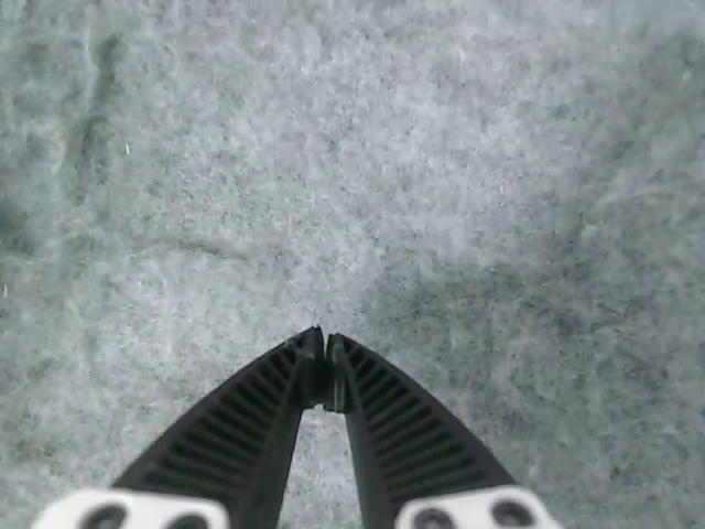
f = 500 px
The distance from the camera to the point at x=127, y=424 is 154 mm.
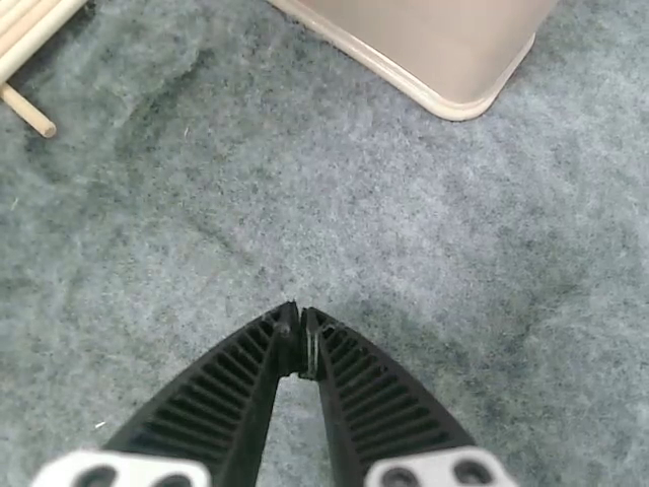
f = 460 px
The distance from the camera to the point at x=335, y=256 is 166 mm.
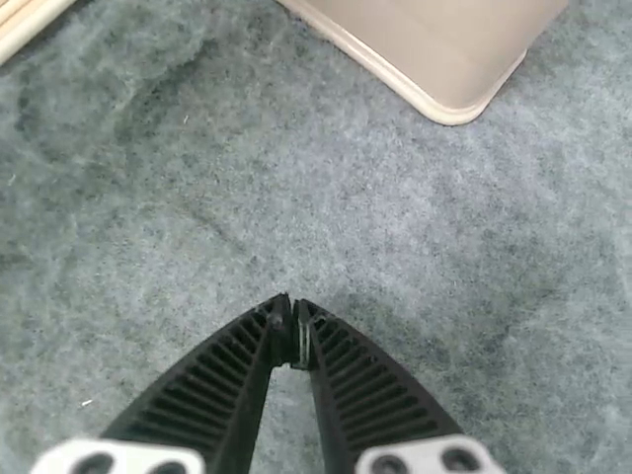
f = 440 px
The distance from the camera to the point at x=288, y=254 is 163 mm.
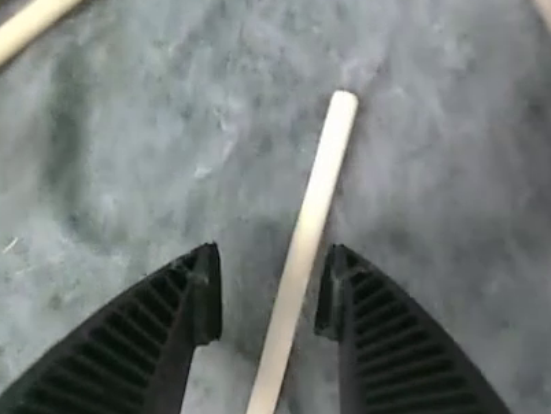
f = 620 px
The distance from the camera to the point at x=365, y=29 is 135 mm.
